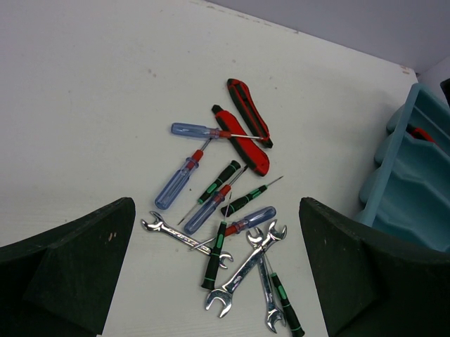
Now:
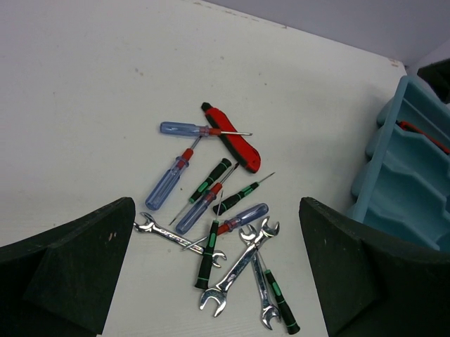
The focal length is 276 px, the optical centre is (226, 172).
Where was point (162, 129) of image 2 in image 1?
[173, 130]
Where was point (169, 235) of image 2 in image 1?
[177, 235]
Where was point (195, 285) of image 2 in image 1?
[202, 285]
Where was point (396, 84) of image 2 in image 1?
[407, 91]
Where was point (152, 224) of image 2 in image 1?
[161, 223]
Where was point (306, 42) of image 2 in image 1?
[318, 47]
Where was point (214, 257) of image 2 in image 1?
[221, 258]
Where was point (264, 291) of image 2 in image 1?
[269, 294]
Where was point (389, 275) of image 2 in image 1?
on the gripper
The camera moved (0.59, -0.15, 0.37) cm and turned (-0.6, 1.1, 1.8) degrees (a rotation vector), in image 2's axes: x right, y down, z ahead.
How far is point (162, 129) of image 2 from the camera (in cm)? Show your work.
Same point in image 1: (173, 130)
Lens distortion: small
With the camera's turn undone = (173, 130) rotated by (0.6, -1.1, -1.8) degrees = (166, 129)
Parallax in x = 166 - 162 = 4 px, too small to triangulate
Depth ~ 44.9 cm
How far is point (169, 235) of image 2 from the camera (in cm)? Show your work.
Same point in image 1: (177, 235)
Lens distortion: small
With the camera's turn undone = (177, 235) rotated by (0.6, -1.1, -1.8) degrees = (174, 234)
Parallax in x = 174 - 169 = 5 px, too small to triangulate
Depth ~ 39.6 cm
